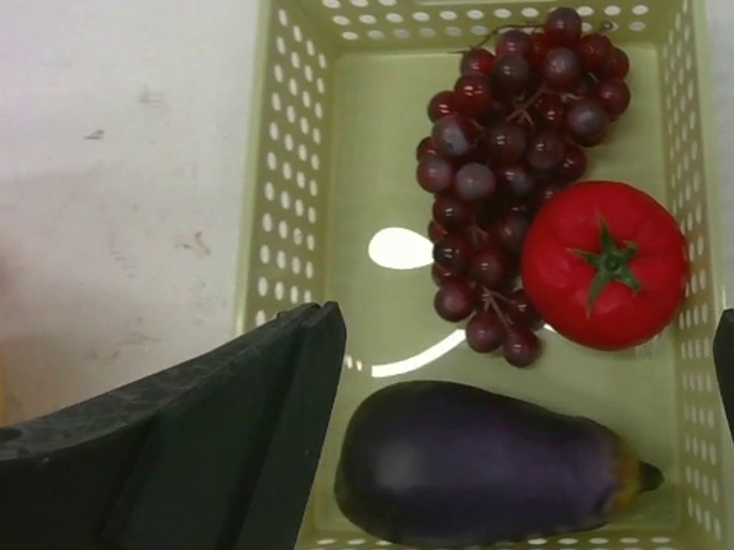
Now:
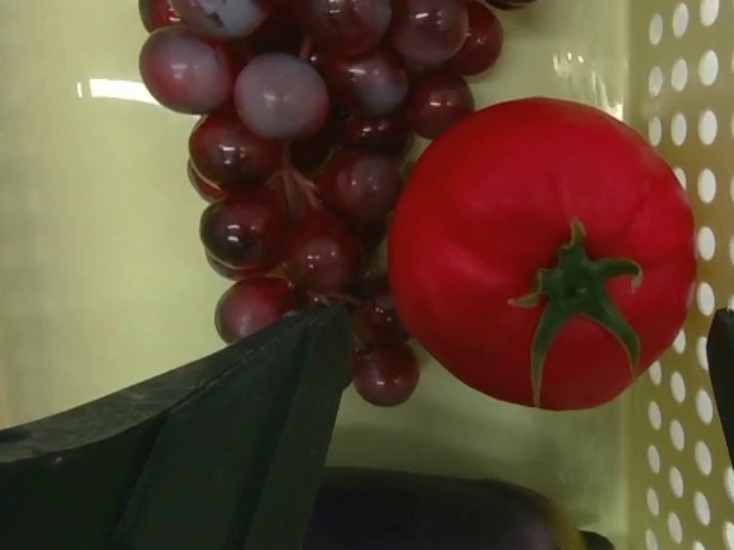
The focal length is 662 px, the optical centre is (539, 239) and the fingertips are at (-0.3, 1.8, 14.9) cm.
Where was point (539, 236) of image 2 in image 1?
[591, 236]
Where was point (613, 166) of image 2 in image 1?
[626, 202]
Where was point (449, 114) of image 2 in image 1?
[555, 197]
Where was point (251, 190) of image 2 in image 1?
[457, 231]
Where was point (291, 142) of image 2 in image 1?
[477, 209]
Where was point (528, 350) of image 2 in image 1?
[585, 299]
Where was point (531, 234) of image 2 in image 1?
[587, 235]
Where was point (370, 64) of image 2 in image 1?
[515, 170]
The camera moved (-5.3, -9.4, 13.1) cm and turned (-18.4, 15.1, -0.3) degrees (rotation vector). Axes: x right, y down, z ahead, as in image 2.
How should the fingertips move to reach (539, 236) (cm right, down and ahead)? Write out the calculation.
In image 1: (591, 236)
Lens distortion: small
With the camera's turn undone = (591, 236) rotated by (18.4, -15.1, 0.3) degrees = (412, 12)
Parallax in y = 12 − 236 = -224 px
Pixels from centre = 12 − 239 = -227 px
Depth = (focal length × move down − pixels from centre × move ahead) ÷ parallax = (662 × (-9.4) − (-227) × 13.1) ÷ (-224) = (-6222.8 − (-2973.7)) ÷ (-224) = -3249.1 ÷ (-224) = 14.5 cm
Right of the camera = (x − centre x) × depth ÷ focal length = (539 − 539) × 14.5 ÷ 662 = 0.0 cm
Down from the camera = (y − centre y) × depth ÷ focal length = (236 − 239) × 14.5 ÷ 662 = -0.1 cm
From the fingertips = (right, down, depth) − fingertips = (0.0, -0.1, 14.5) − (-0.3, 1.8, 14.9) = (0.3, -1.9, -0.4) cm
If I closed now, would that point be between the fingertips? maybe
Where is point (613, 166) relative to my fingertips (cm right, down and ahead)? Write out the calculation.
In image 1: (626, 202)
Lens distortion: small
With the camera's turn undone = (626, 202) rotated by (18.4, -15.1, 0.3) degrees = (450, -24)
Parallax in y = -24 − 166 = -190 px
Pixels from centre = -24 − 239 = -263 px
Depth = (focal length × move down − pixels from centre × move ahead) ÷ parallax = (662 × (-9.4) − (-263) × 13.1) ÷ (-190) = (-6222.8 − (-3445.3)) ÷ (-190) = -2777.5 ÷ (-190) = 14.6 cm
Right of the camera = (x − centre x) × depth ÷ focal length = (613 − 539) × 14.6 ÷ 662 = 1.6 cm
Down from the camera = (y − centre y) × depth ÷ focal length = (166 − 239) × 14.6 ÷ 662 = -1.6 cm
From the fingertips = (right, down, depth) − fingertips = (1.6, -1.6, 14.6) − (-0.3, 1.8, 14.9) = (1.9, -3.4, -0.3) cm
If I closed now, would that point be between the fingertips? no
